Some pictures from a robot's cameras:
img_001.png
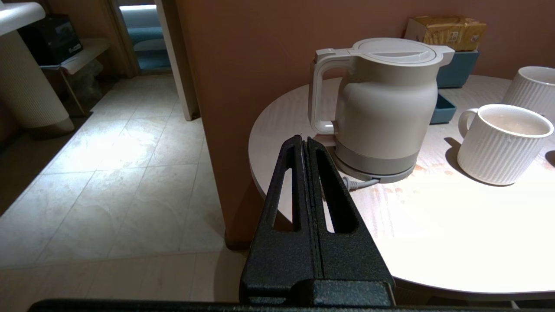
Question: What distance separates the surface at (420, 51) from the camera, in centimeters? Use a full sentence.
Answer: The image puts the surface at (420, 51) at a depth of 37.8cm.

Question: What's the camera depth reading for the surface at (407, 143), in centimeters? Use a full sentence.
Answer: The depth of the surface at (407, 143) is 40.6cm.

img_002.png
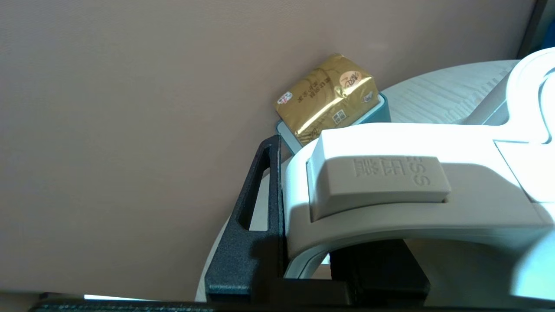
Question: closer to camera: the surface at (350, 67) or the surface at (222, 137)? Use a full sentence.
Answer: The surface at (350, 67) and the surface at (222, 137) differ in depth, and the closer of them is the surface at (350, 67).

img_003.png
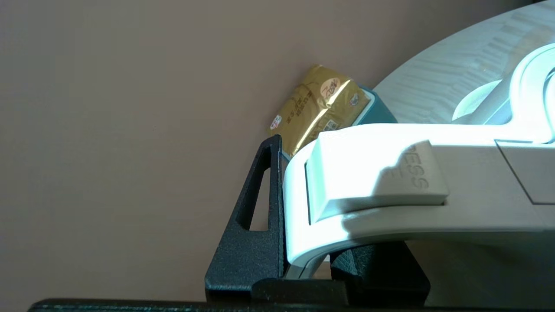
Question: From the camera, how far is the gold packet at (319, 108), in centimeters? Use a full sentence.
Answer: The gold packet at (319, 108) lies at roughly 39.5cm from the camera.

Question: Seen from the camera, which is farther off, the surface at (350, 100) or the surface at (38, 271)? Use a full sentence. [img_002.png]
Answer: Of the pair the surface at (350, 100) and the surface at (38, 271), the one farther out is the surface at (38, 271).

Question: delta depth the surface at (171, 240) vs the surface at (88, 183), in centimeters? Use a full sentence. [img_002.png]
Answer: Taking the surface at (88, 183) as the reference, the surface at (171, 240) is farther away by 19.0cm.

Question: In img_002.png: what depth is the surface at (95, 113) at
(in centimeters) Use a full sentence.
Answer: Looking through the camera, the surface at (95, 113) is about 36.3cm away.

